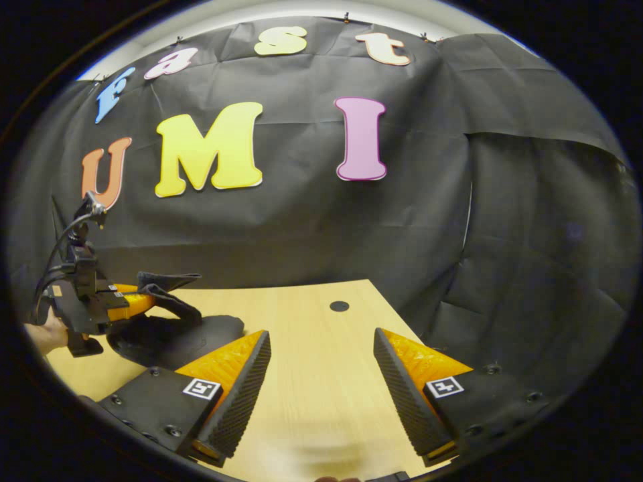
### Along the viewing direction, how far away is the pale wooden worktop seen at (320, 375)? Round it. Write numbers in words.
thirty-three centimetres

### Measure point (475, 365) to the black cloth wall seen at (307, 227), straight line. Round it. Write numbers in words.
one hundred one centimetres

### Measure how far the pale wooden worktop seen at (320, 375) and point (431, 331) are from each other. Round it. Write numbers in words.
seventy-eight centimetres

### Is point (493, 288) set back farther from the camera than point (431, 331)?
no

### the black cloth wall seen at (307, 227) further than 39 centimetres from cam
yes

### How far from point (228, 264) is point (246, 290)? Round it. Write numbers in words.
twelve centimetres

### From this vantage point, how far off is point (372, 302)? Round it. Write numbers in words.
fifty-nine centimetres

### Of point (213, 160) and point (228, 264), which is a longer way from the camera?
point (228, 264)

